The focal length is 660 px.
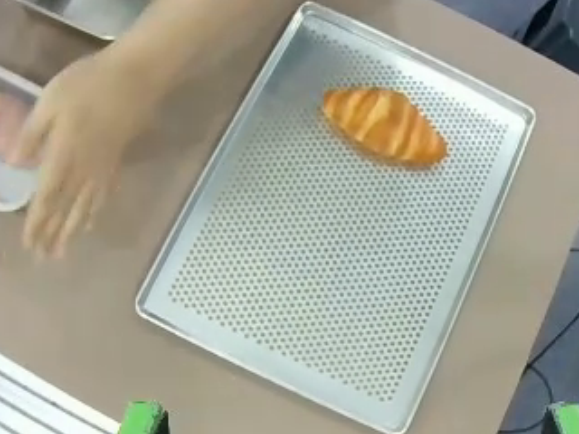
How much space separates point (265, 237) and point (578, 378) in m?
1.21

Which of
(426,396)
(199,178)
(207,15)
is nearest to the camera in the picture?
(207,15)

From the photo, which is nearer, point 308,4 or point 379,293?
point 379,293

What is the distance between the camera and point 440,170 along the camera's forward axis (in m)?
0.71

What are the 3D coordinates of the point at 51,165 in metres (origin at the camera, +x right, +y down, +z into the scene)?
(-0.204, -0.044, 0.538)

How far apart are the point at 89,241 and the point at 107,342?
0.11 m

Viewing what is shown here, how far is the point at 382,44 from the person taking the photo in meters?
0.74

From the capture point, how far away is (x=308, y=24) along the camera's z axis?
750 mm

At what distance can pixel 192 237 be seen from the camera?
68.7 centimetres

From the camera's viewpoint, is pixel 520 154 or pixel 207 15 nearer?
pixel 207 15

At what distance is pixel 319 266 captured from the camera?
0.68m

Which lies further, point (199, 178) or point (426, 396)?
point (199, 178)

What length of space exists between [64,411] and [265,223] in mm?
357

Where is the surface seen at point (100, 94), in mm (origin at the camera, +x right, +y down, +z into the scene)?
(-160, -103, 534)

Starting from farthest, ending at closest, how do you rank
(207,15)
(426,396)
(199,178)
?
(199,178)
(426,396)
(207,15)

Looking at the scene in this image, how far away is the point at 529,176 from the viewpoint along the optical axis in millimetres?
715

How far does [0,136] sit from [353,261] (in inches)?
15.94

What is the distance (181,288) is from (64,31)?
0.34m

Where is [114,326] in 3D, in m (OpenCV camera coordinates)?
(-0.183, 0.113, 0.664)

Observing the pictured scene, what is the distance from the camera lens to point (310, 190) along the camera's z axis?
70.3 centimetres

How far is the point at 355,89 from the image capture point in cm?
69.3

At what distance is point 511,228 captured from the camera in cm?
70.0

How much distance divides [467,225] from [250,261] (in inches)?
9.36
